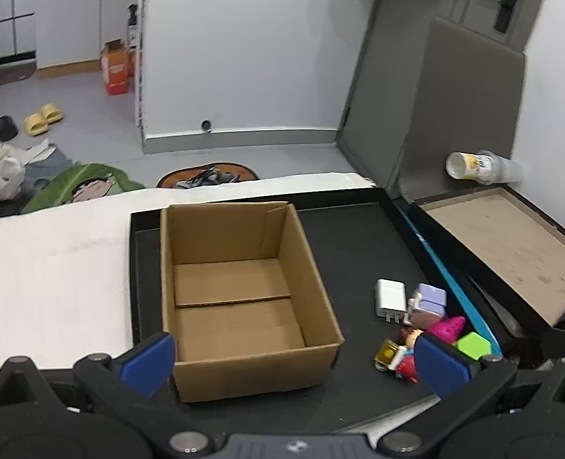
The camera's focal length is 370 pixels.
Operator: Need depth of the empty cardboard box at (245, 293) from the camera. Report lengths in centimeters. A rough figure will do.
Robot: 45 cm.
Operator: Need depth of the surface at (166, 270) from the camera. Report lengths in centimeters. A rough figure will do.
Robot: 34 cm.
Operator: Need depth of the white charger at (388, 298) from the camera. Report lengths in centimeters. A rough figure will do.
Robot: 46 cm.
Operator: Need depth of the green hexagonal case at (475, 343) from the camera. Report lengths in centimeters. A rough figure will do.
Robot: 38 cm.
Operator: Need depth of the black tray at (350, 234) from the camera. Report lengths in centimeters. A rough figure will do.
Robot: 57 cm.
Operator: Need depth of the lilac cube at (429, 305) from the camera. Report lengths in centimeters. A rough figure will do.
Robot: 43 cm.
